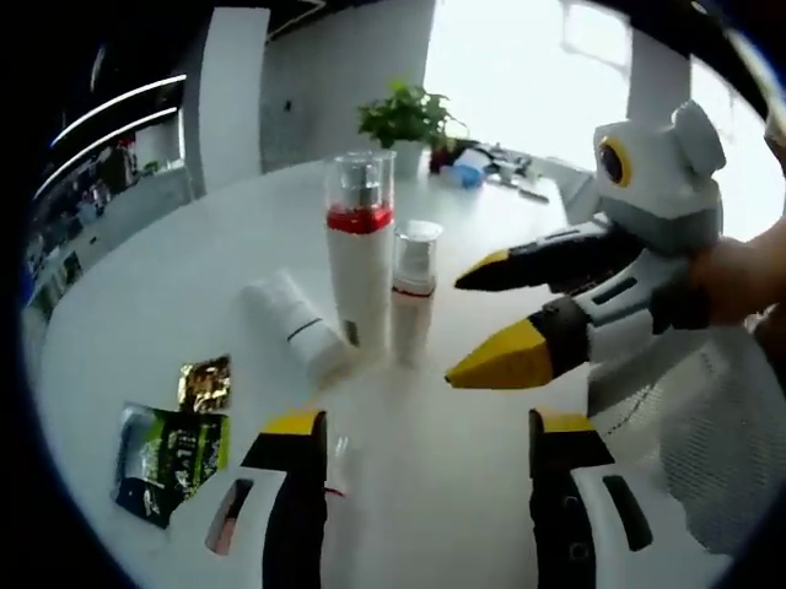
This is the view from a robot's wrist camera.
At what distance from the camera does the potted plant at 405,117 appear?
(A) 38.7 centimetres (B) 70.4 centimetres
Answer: (B) 70.4 centimetres
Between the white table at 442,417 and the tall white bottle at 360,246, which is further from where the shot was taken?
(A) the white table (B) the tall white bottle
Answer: (A) the white table
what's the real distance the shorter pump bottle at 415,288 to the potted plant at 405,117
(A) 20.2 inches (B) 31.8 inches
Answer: (B) 31.8 inches
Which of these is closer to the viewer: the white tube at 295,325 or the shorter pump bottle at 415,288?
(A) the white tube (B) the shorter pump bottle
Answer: (B) the shorter pump bottle
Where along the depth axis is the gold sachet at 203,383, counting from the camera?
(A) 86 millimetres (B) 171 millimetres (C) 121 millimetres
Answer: (B) 171 millimetres
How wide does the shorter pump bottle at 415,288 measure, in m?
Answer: 0.027 metres
